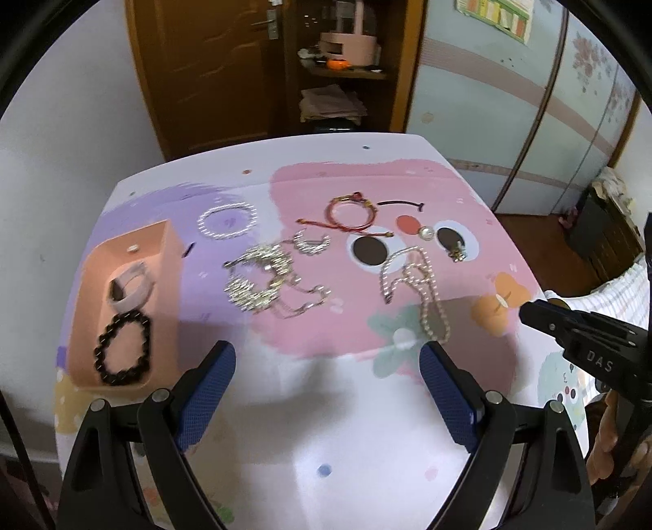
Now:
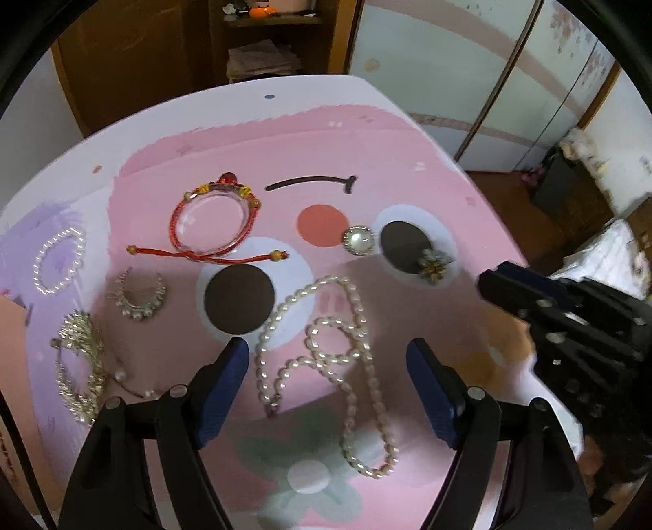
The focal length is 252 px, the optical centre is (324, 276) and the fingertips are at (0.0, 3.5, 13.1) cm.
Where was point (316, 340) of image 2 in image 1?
[408, 271]
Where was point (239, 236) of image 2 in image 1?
[368, 223]
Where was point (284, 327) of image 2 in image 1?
[393, 265]
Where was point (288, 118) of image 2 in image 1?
[381, 165]
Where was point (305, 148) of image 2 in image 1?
[395, 185]
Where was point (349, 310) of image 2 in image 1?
[423, 262]
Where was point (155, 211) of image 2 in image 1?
[312, 204]
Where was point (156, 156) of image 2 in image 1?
[301, 174]
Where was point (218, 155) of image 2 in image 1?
[343, 180]
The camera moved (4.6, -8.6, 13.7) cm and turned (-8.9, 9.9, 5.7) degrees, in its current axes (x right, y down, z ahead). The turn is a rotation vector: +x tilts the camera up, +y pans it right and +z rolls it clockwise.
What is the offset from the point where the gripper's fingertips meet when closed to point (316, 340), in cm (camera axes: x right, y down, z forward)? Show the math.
Same point in image 1: (408, 271)
Lens distortion: small
With the camera's turn undone = (408, 271) rotated by (8.9, -9.9, -5.7) degrees = (360, 226)
Shift in y = 226 - 340 = -114 px
Pixels from centre = 226 - 276 = -50 px
Depth = (focal length * move down - pixels from centre * move ahead) / shift = (252 * (-8.6) - (-50) * 13.7) / (-114) = (-2167.2 - (-685)) / (-114) = -1482.2 / (-114) = 13.0 cm
Right of the camera = (x - centre x) * depth / focal length = (316 - 324) * 13.0 / 252 = -0.4 cm
Down from the camera = (y - centre y) * depth / focal length = (340 - 276) * 13.0 / 252 = 3.3 cm
From the fingertips = (right, down, depth) - fingertips = (-0.4, 3.3, 13.0) - (0.0, 3.5, 13.1) = (-0.4, -0.2, -0.1) cm
Between the fingers? yes
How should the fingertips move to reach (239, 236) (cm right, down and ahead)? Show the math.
Same point in image 1: (368, 223)
Lens distortion: too large to triangulate
Depth: about 14.8 cm
Right of the camera: about -5.2 cm
Down from the camera: about -2.5 cm
From the fingertips = (right, down, depth) - fingertips = (-5.2, -2.5, 14.8) - (0.0, 3.5, 13.1) = (-5.2, -6.0, 1.7) cm
Between the fingers? no
